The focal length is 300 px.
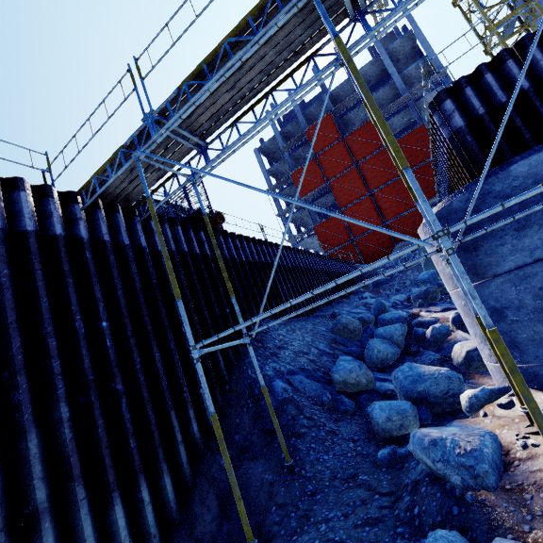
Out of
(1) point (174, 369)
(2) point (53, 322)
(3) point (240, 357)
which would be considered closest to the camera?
(2) point (53, 322)

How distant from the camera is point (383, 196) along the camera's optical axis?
1335 inches

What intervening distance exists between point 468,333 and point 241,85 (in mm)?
10508

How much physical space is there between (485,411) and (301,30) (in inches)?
284

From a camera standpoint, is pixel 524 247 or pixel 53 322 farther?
pixel 53 322

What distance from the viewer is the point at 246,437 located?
7.15m

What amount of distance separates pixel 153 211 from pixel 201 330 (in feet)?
13.4

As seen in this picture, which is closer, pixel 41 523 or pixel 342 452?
pixel 41 523

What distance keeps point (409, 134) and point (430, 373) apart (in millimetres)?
33729

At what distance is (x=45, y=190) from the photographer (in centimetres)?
661

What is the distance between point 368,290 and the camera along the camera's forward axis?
22056 millimetres

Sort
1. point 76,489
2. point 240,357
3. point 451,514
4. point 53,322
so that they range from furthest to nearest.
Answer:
point 240,357
point 53,322
point 76,489
point 451,514

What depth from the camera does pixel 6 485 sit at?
4.29 metres

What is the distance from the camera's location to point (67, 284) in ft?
20.0

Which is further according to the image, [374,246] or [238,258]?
[374,246]

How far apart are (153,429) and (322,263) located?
51.4ft

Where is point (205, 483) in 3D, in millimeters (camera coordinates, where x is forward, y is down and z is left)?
(6253, 4425, 1380)

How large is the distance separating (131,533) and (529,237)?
321 inches

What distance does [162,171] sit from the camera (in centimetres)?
751

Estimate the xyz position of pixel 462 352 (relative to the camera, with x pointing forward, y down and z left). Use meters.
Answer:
(8.19, 2.25, -5.32)

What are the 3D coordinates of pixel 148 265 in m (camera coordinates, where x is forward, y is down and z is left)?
(7.95, -0.15, 3.19)

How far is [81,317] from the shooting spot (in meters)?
6.06

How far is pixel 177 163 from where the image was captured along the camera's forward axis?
5.31 metres
